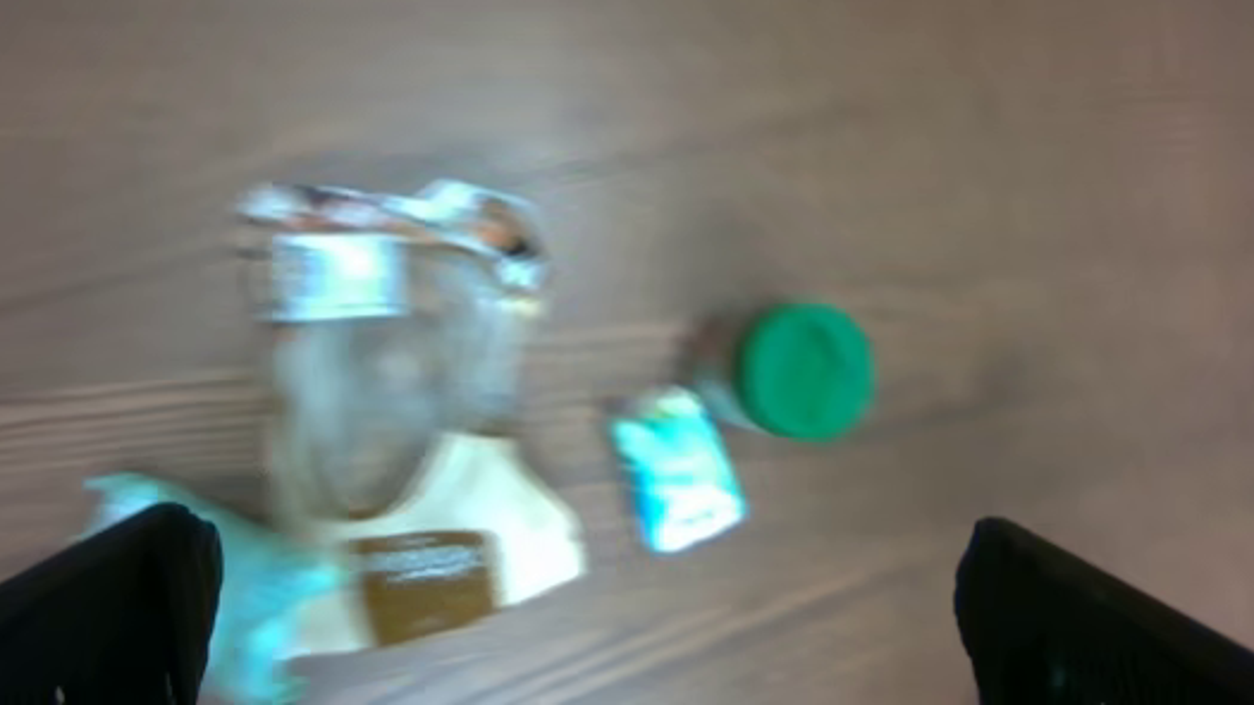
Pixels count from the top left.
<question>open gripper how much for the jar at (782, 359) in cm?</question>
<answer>6.1cm.</answer>
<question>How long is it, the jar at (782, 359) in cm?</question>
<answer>9.6cm.</answer>
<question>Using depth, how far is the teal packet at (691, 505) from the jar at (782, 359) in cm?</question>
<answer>9.8cm.</answer>
